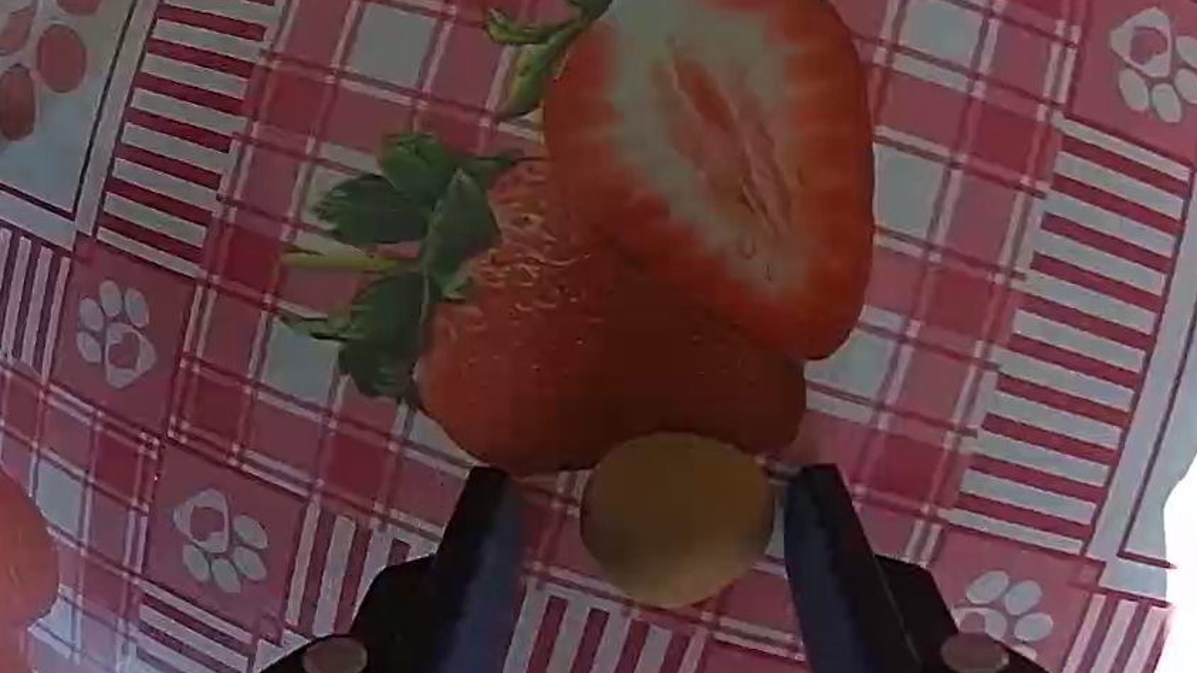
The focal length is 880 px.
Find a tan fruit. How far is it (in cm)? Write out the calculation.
Location: (673, 506)
Edges: (581, 520), (773, 520)
Apparent size = 773 - 581 = 192 px
Real size ≈ 2.5 cm
Depth = focal length * real size / apparent size = 880 * 2.5 / 192 = 11.5 cm
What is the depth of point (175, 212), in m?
0.131
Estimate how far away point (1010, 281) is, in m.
0.122
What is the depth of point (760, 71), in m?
0.124
